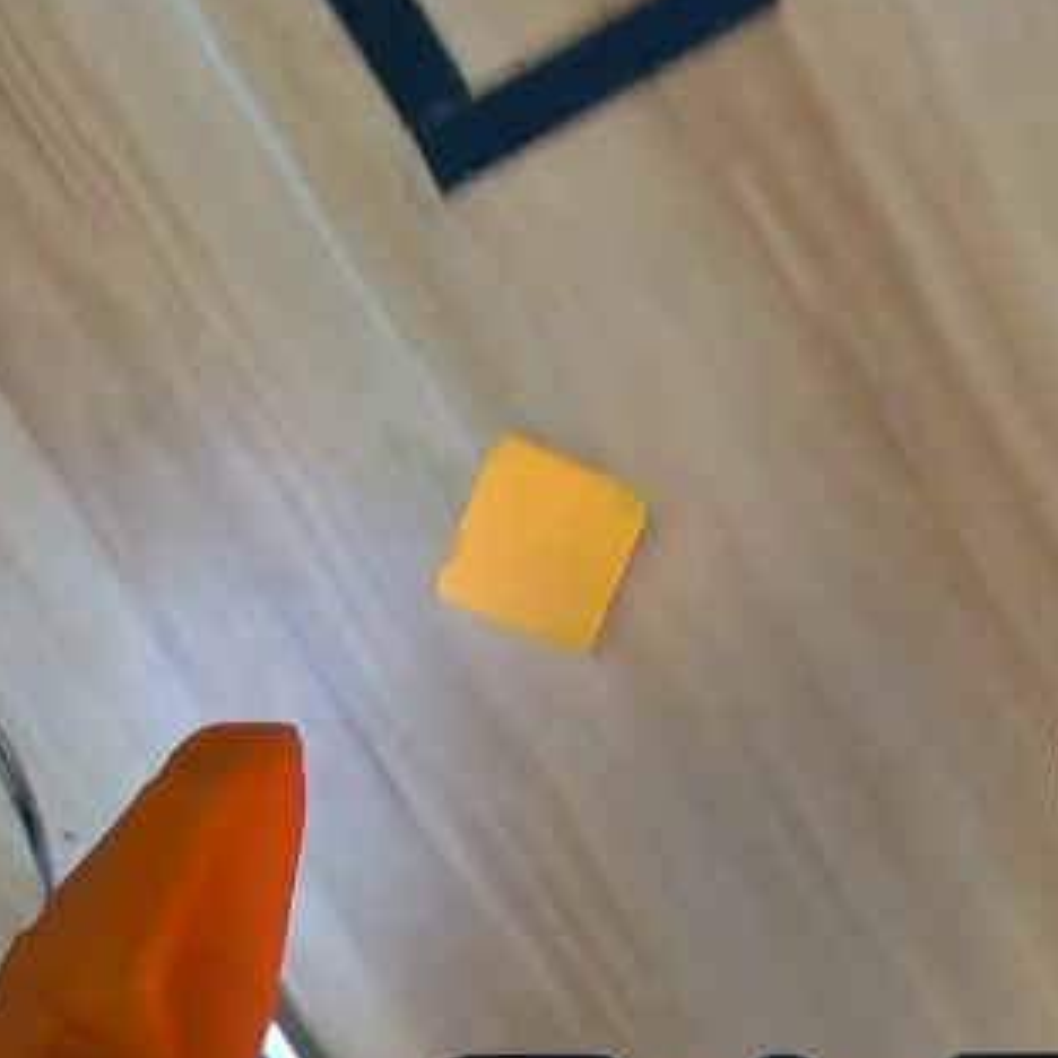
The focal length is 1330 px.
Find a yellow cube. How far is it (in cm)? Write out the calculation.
Position in the image: (547, 537)
Edges: (508, 627), (577, 465)
Apparent size = √((577 − 508)² + (627 − 465)²) = 176 px
Real size ≈ 4.3 cm
Depth = focal length × real size / apparent size = 1330 × 4.3 / 176 = 32.5 cm
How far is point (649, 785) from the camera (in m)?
0.348
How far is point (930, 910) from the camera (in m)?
0.357
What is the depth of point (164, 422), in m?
0.332
